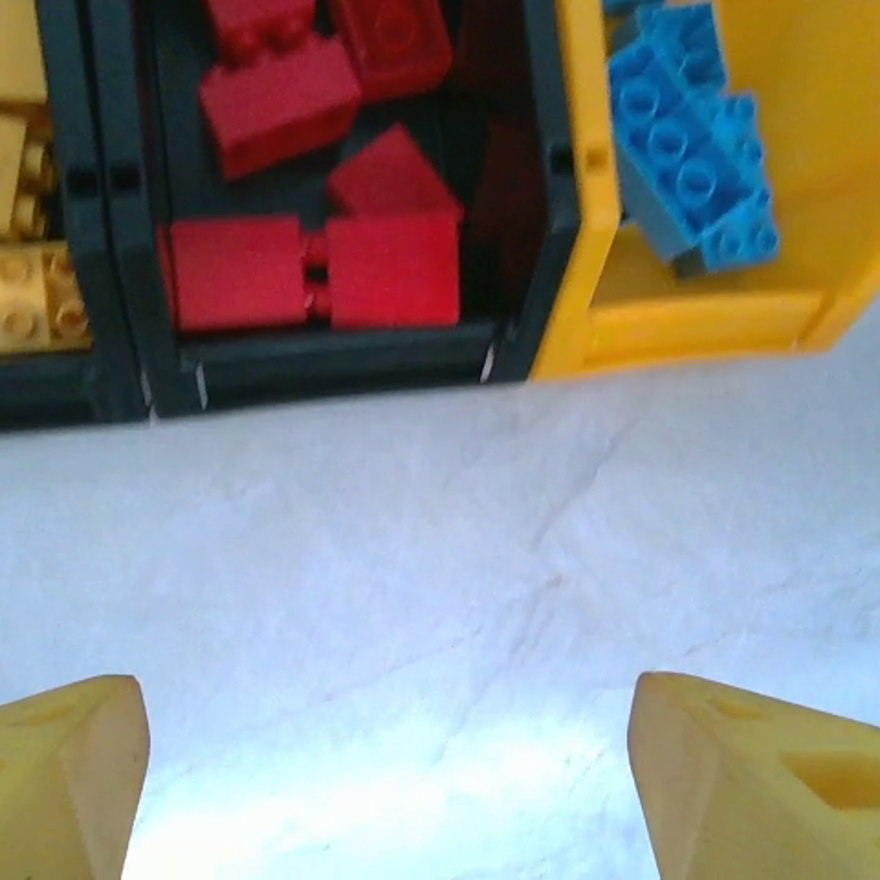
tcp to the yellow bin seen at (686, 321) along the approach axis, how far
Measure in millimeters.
162

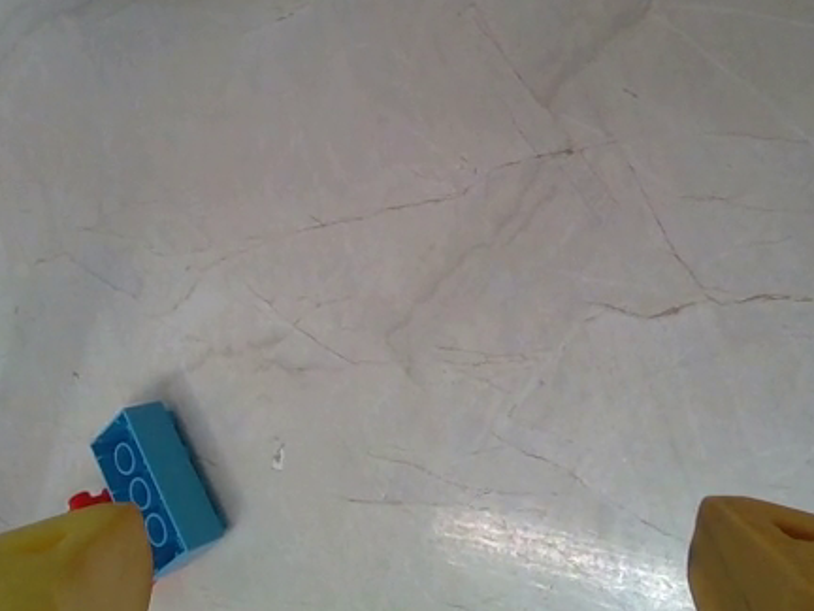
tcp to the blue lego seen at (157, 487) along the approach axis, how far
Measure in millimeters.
153

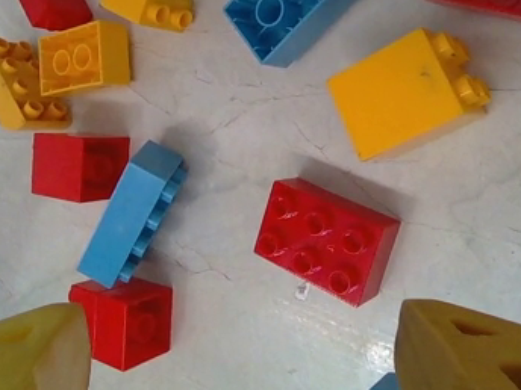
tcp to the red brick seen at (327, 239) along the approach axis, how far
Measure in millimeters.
111

